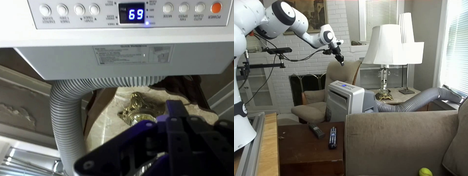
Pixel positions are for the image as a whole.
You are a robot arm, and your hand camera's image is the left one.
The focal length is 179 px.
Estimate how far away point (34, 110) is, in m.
1.199
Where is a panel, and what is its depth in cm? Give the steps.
Location: (105, 19)
Edge pixels: (31, 14), (229, 14)
Span in pixels = 229 - 31 = 198 px
Physical span ≈ 30.9 cm
Distance = focal length × physical span / span in pixels = 179 × 30.9 / 198 = 27.9 cm
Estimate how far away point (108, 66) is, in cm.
38.4
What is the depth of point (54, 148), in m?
1.137
